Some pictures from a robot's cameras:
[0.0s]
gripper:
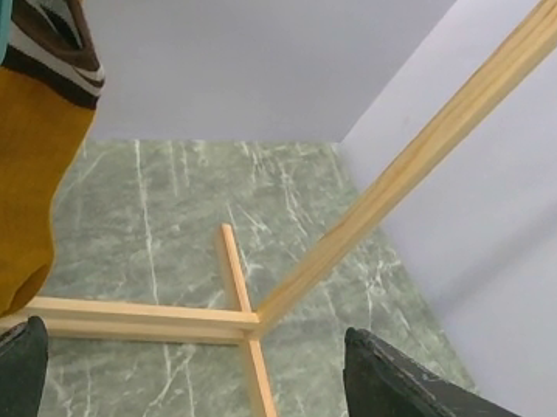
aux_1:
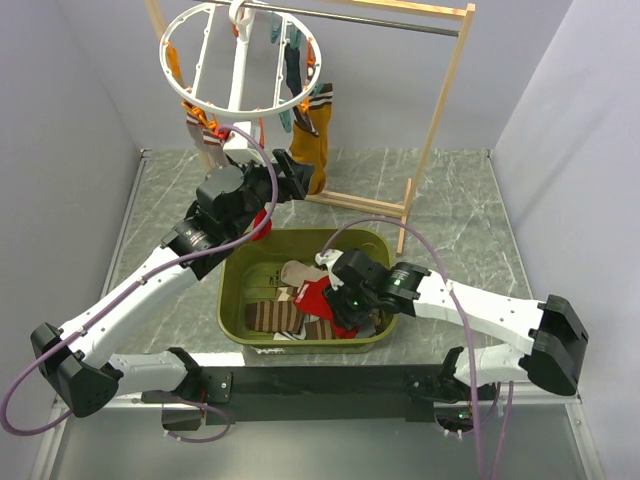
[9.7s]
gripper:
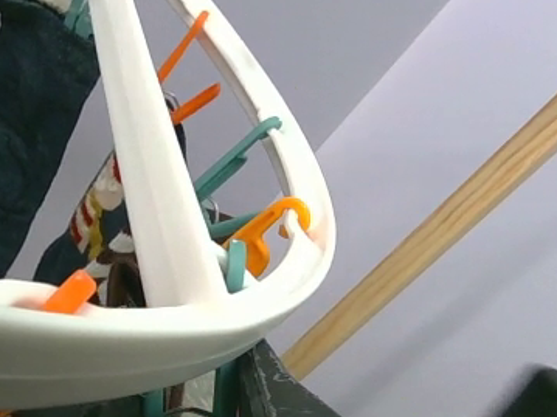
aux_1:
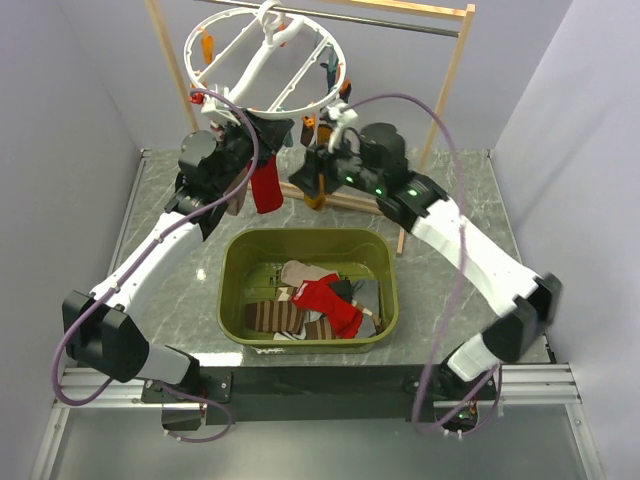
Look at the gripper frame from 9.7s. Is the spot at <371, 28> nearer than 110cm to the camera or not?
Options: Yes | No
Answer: Yes
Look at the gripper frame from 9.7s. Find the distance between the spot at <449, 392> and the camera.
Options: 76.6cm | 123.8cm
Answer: 76.6cm
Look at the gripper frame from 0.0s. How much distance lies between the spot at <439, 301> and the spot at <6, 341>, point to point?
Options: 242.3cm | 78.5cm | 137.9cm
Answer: 78.5cm
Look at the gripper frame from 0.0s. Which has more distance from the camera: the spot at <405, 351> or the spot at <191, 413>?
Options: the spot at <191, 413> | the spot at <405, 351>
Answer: the spot at <405, 351>
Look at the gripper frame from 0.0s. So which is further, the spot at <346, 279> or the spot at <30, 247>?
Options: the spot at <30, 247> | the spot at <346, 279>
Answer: the spot at <346, 279>
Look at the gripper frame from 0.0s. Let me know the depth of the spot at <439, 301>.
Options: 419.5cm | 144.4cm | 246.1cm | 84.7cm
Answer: 84.7cm
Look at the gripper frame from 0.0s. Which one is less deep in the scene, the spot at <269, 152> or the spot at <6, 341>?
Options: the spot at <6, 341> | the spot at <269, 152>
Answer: the spot at <6, 341>
